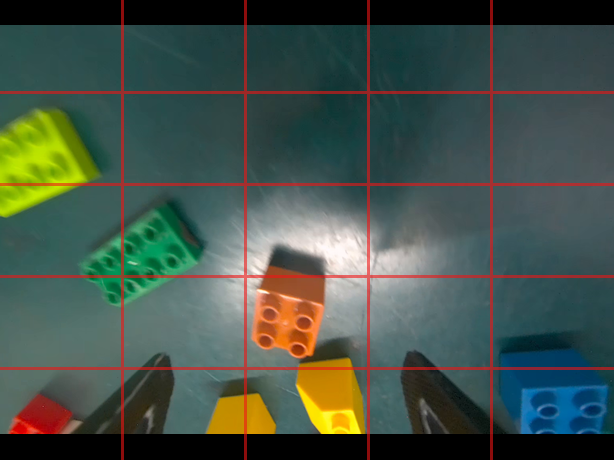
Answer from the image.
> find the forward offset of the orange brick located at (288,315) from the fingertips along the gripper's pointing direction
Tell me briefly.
3.5 cm in the pointing direction.
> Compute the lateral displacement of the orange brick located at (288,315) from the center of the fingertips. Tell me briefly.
Estimate: 0.3 cm right.
